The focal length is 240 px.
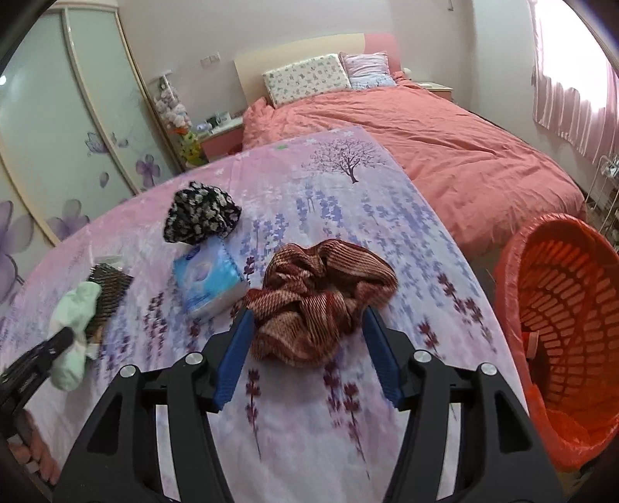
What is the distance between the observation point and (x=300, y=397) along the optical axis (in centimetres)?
12.1

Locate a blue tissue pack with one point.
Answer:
[209, 282]

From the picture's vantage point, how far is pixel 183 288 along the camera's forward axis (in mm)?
168

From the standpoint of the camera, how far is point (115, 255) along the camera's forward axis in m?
0.27

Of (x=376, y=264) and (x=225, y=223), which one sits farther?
(x=225, y=223)

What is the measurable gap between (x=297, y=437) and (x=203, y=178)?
1.240 feet

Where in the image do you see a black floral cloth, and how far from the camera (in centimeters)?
[199,219], 19.3 centimeters

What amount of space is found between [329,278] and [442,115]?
1372 millimetres

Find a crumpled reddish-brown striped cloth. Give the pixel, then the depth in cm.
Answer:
[317, 293], 14.0 cm

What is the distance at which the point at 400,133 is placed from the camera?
916 millimetres

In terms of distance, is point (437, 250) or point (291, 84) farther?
point (291, 84)

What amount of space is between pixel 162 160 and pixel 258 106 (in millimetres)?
997

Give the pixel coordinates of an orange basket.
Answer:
(560, 309)

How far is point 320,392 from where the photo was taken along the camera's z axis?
0.12m

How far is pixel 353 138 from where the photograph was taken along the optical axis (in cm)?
33.7

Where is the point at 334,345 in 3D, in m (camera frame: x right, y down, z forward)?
(0.013, 0.050, 0.120)

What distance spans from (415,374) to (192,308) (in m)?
0.15

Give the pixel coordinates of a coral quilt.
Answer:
[425,128]

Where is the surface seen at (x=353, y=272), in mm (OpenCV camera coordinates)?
(26, 12, 140)

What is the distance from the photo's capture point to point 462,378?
0.07 metres

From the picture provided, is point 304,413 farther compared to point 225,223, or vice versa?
point 225,223

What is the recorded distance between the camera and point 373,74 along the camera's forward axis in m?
1.57
